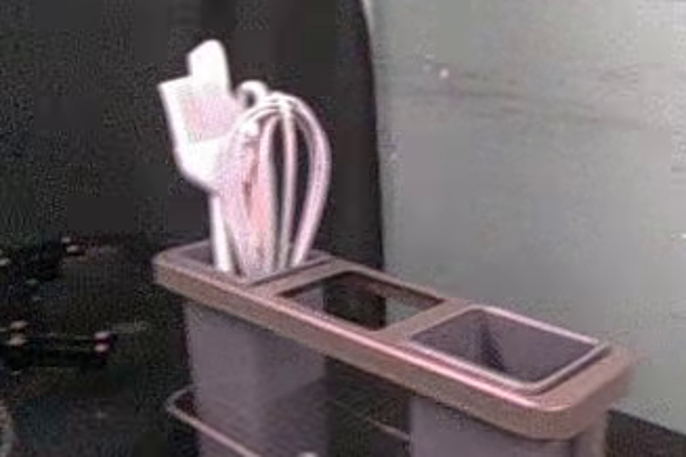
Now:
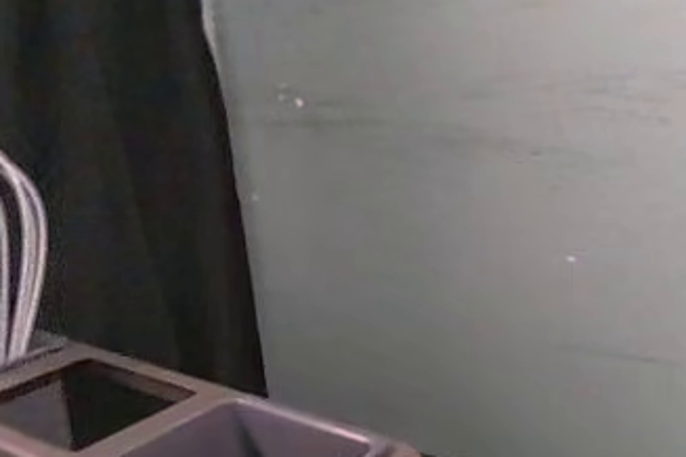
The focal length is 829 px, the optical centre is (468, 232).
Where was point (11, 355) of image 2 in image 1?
[292, 262]
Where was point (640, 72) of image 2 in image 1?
out of view
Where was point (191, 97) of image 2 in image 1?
[346, 61]
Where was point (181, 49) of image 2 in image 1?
[342, 17]
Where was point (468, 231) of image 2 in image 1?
[591, 202]
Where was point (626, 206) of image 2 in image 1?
out of view
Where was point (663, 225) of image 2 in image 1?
out of view
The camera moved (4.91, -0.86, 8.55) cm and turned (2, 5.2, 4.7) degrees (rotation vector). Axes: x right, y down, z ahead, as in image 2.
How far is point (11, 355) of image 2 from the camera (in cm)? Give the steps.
In image 1: (292, 262)
Lens distortion: small
Corrected for the turn = (292, 262) rotated by (-2, -5.2, -4.7) degrees = (216, 310)
Parallax in x = 216 − 11 = 205 px
Pixels from centre = 216 − 468 = -252 px
Depth = (focal length × move right − pixels from centre × move ahead) ÷ parallax = (829 × 4.91 − (-252) × 8.55) ÷ 205 = (4070.39 − (-2154.6)) ÷ 205 = 6224.99 ÷ 205 = 30.4 cm
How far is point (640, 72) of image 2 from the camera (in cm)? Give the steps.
In image 1: out of view, so can't triangulate
Estimated depth ≈ 69.1 cm
